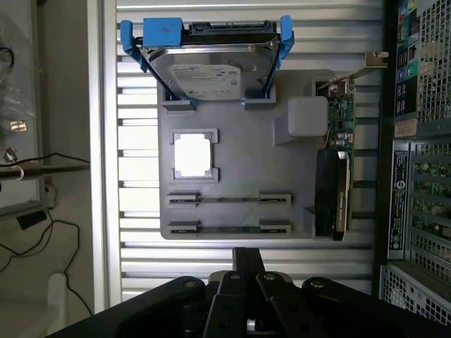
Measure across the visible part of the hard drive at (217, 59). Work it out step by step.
Physical size ~ 11.2 cm
Edges: (136, 61), (284, 58)
Size in the image = sqrt((284 - 136)**2 + (61 - 58)**2) = 148 px
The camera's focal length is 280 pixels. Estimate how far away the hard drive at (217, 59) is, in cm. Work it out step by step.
Distance from the camera = focal length * physical size / size in the image = 280 * 11.2 / 148 = 21.2 cm
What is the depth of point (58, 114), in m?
1.209
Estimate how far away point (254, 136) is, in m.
0.338
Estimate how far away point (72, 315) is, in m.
1.316
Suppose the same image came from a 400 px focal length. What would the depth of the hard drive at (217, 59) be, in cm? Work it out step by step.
Distance from the camera = focal length * physical size / size in the image = 400 * 11.2 / 148 = 30.3 cm
